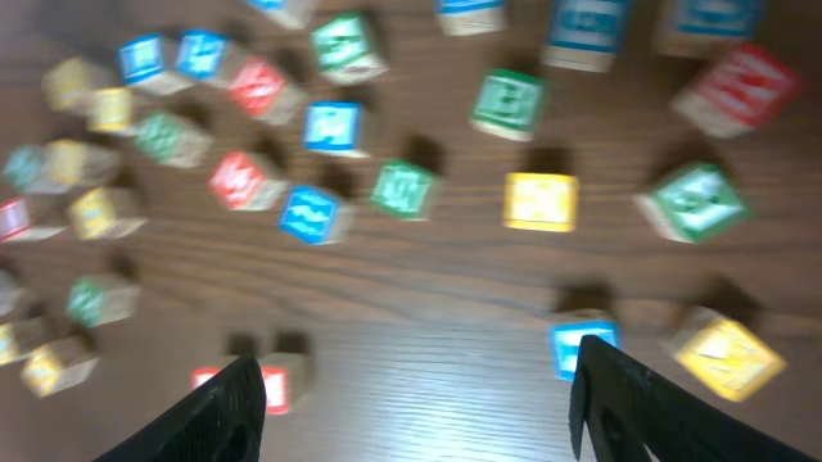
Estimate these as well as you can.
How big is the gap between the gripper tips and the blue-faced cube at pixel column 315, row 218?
It's 18.2 cm.
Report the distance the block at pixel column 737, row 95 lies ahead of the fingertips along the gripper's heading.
13.6 cm more.
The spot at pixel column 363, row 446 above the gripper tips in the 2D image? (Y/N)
N.
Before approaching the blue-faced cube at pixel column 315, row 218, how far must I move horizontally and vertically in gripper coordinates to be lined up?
Go 5.9 cm left and 3.2 cm down.
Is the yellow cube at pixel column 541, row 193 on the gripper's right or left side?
Hmm, right.
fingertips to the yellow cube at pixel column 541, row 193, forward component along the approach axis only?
About 14.2 cm, forward only.
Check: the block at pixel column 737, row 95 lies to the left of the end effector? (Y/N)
N
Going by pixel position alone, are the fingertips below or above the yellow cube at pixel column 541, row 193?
The fingertips appear below the yellow cube at pixel column 541, row 193 in the 2D image.
